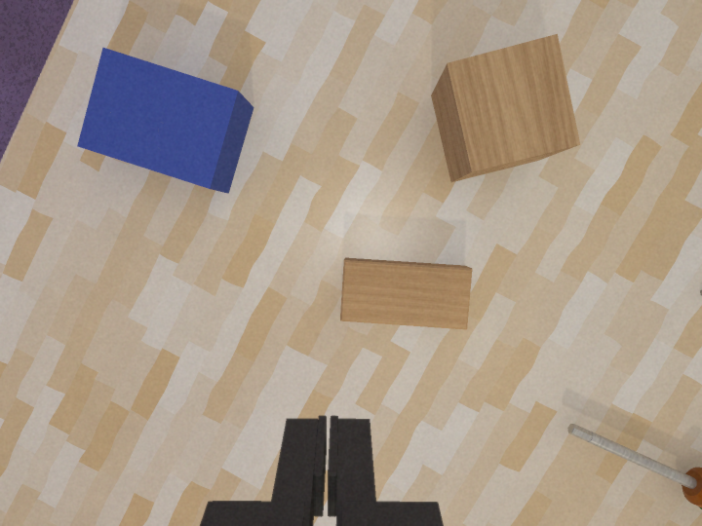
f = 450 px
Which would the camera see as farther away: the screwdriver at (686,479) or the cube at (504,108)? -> screwdriver
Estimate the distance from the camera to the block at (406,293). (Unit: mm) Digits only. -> 209
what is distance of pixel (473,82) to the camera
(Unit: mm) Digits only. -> 175
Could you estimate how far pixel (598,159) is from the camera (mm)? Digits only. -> 218
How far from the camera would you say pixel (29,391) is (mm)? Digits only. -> 237
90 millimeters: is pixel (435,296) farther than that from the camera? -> Yes
